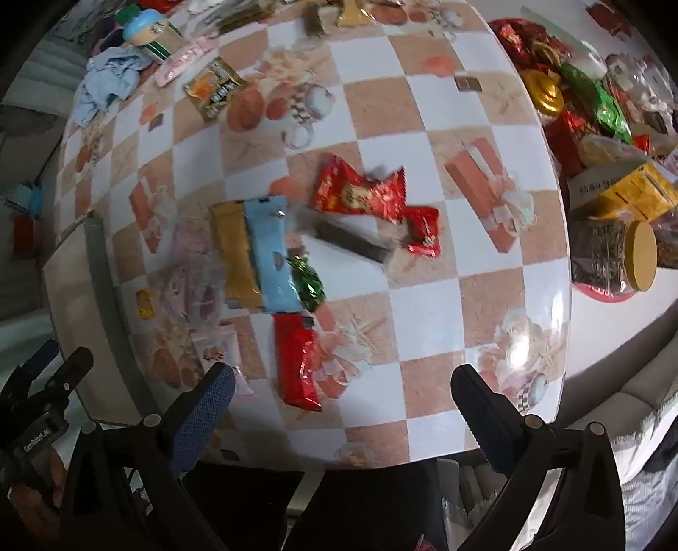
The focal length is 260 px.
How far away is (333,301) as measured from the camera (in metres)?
0.25

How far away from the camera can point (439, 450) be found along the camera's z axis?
0.888ft

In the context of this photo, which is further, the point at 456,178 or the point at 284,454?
the point at 284,454

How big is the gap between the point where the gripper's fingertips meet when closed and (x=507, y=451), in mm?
90

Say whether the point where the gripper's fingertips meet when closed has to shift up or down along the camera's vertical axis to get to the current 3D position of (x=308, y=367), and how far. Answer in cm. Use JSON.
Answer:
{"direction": "down", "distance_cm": 4.6}

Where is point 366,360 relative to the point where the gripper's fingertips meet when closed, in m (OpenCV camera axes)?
(0.024, 0.035, 0.128)

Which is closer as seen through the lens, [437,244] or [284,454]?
[437,244]

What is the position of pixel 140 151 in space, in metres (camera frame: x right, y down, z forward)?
(-0.295, -0.202, 0.259)

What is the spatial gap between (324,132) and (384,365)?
239 mm

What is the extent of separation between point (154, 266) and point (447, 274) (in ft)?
1.14

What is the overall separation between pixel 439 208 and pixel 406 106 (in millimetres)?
107

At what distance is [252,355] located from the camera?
28.0 cm

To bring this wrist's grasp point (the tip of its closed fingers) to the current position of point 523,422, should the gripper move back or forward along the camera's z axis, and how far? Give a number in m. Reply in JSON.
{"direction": "back", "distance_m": 0.072}

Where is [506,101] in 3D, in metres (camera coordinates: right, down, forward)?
(0.175, -0.200, 0.183)

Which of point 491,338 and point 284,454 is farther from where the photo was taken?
point 284,454

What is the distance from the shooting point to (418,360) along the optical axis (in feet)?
0.81

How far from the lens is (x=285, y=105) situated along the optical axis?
0.722ft

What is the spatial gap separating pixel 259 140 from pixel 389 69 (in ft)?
0.51

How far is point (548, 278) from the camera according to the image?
21.4 centimetres

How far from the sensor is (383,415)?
0.27 m

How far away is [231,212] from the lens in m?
0.24

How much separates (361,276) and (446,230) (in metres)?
0.09

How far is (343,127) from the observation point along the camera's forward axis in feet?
0.71

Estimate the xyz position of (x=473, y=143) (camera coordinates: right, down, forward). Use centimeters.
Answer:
(12.7, -14.1, 20.1)

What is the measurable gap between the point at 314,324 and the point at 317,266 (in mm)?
58
